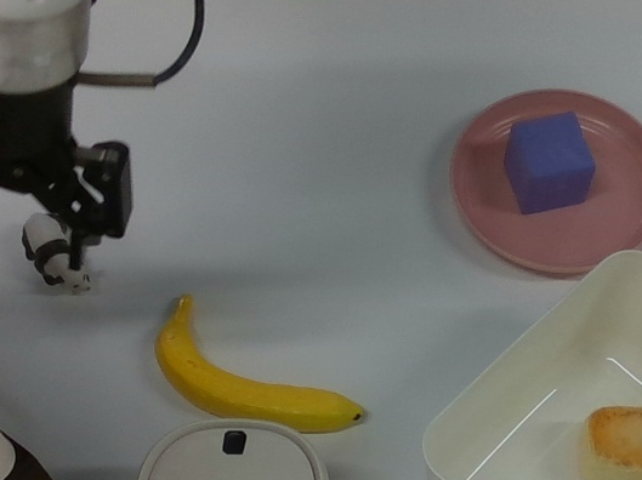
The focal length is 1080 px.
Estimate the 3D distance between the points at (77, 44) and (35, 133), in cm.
6.2
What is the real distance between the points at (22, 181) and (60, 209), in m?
0.029
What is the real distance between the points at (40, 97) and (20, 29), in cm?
5.7
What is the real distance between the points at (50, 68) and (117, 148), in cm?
9.5
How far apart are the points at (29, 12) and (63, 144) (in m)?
0.117
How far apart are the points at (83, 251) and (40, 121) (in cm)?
12.8
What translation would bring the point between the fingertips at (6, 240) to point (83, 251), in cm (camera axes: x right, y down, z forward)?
5.3, 0.8, -0.8
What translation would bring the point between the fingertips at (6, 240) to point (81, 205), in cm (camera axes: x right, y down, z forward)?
5.7, -1.9, -2.5
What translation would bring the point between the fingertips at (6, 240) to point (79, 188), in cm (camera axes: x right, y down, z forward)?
5.9, -2.8, -3.7
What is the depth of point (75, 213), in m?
0.672
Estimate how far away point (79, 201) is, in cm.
69.1
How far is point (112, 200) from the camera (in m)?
0.658
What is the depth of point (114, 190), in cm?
65.2
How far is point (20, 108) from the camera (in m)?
0.578
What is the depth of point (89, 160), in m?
0.643
